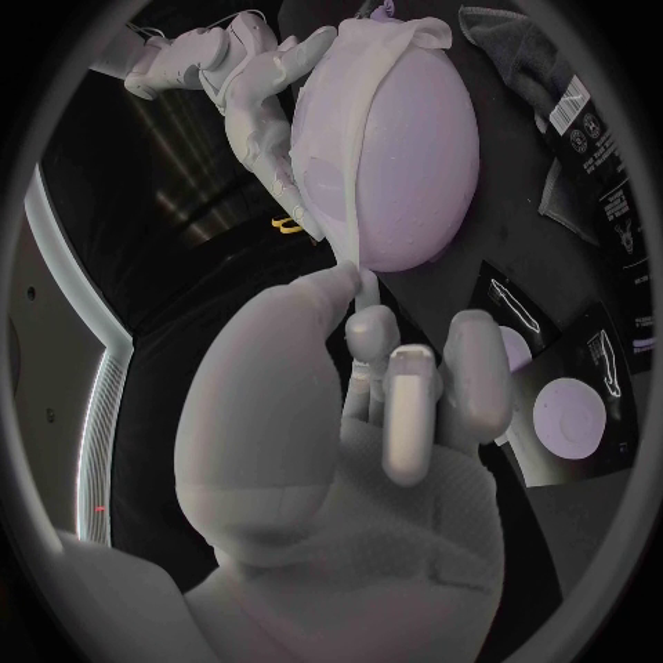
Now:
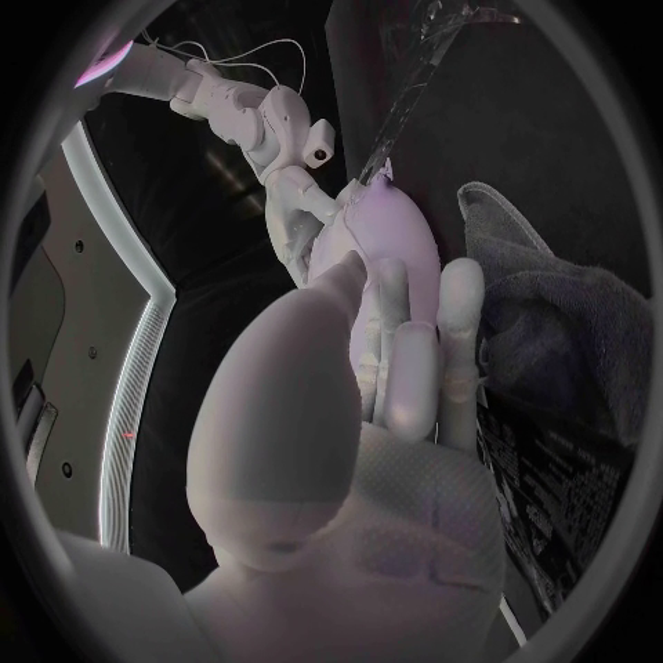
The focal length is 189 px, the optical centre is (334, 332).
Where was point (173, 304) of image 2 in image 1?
[131, 354]
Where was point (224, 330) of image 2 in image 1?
[187, 367]
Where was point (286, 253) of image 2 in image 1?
[252, 148]
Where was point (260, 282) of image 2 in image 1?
[221, 305]
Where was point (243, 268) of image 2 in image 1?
[202, 296]
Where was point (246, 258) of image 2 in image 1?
[204, 286]
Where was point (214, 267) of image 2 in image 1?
[171, 303]
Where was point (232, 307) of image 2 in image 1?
[194, 339]
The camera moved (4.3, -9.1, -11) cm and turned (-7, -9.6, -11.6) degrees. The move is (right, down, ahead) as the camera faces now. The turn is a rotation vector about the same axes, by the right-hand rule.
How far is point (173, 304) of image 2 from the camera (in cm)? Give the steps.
In image 1: (131, 354)
Lens distortion: too large to triangulate
Depth by eye ≈ 124.0 cm
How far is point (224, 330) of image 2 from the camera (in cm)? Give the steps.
In image 1: (187, 367)
Lens distortion: too large to triangulate
Depth by eye ≈ 99.3 cm
